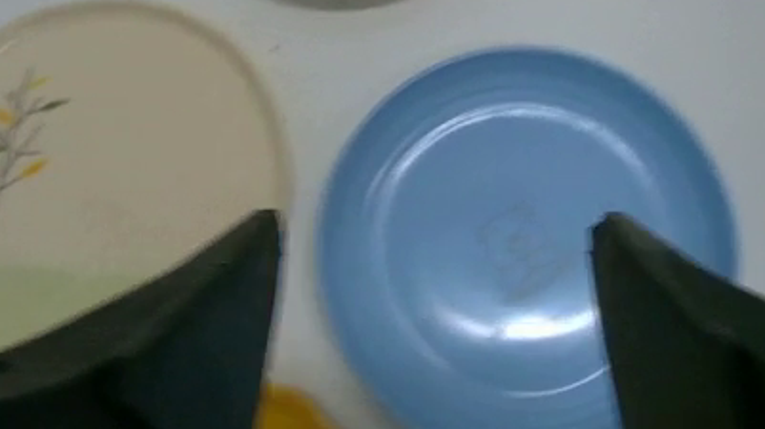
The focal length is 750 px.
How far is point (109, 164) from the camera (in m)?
0.385
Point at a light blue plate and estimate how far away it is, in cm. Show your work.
Pixel: (470, 189)
Endpoints: (402, 422), (626, 76)
Size in the image = sqrt((626 - 402)^2 + (422 - 76)^2) = 412 px
Real size: about 19.8 cm
Depth = focal length * real size / size in the image = 750 * 19.8 / 412 = 36.0 cm
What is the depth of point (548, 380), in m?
0.352
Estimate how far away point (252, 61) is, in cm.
39.7
